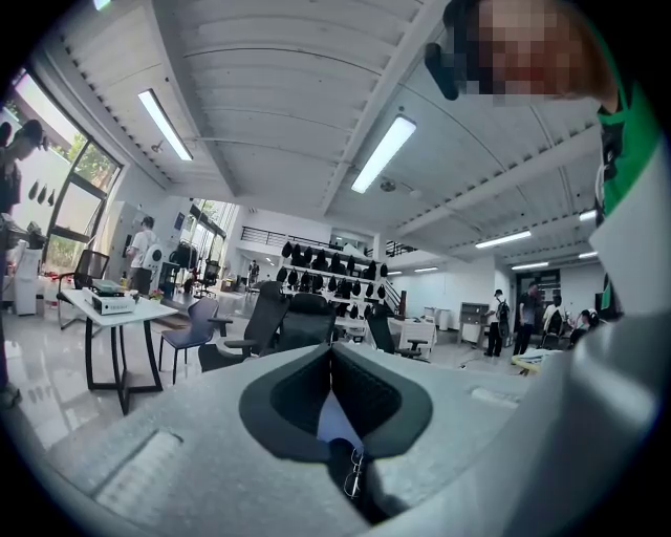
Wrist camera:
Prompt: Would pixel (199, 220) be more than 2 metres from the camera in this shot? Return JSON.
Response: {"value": true}

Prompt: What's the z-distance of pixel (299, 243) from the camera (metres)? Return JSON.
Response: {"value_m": 2.70}

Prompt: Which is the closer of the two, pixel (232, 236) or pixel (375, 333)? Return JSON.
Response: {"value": "pixel (375, 333)"}

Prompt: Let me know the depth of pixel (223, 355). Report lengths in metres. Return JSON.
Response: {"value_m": 1.03}

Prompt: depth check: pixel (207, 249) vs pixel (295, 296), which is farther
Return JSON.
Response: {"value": "pixel (207, 249)"}

